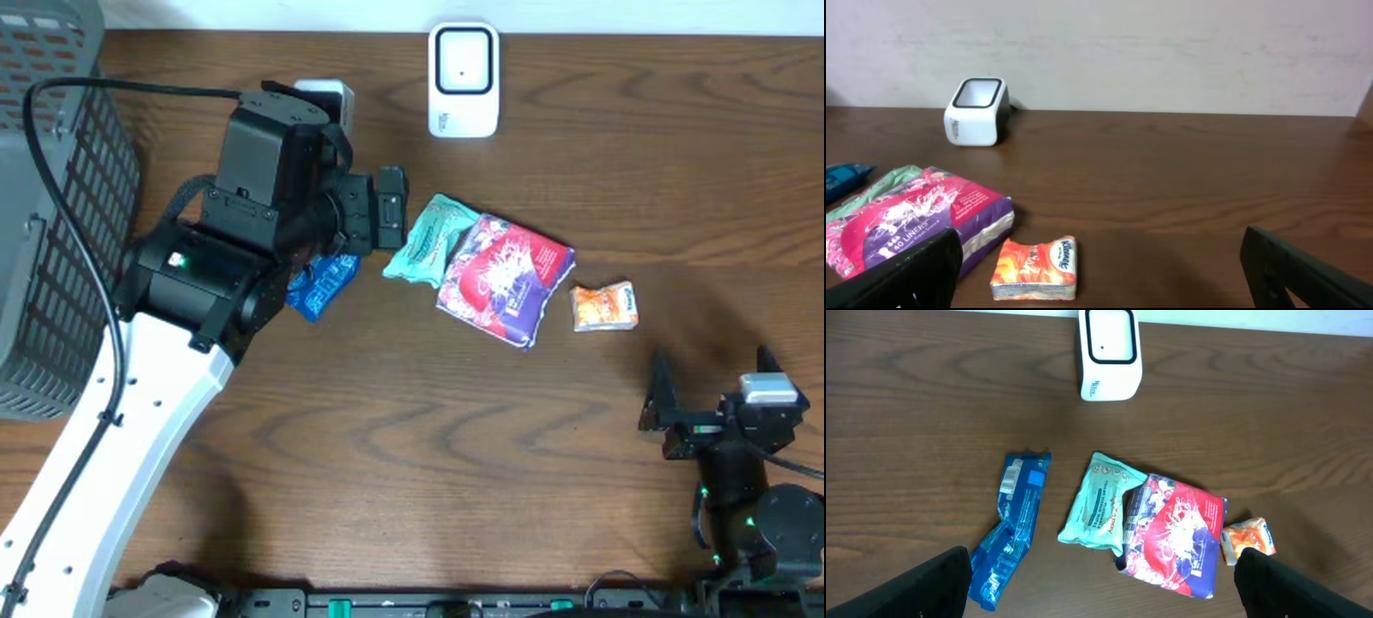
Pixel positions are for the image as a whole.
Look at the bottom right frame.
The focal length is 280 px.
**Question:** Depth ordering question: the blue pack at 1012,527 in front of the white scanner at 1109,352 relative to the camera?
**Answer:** Yep.

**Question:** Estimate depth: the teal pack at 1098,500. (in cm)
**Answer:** 34.9 centimetres.

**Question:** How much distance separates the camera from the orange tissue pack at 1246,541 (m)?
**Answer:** 0.380 metres.

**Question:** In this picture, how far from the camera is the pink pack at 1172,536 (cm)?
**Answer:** 32.8 centimetres.

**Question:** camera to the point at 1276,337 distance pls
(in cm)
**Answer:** 59.9 centimetres.

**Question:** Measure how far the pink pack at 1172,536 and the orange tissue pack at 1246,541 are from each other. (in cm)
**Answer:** 12.9 centimetres.

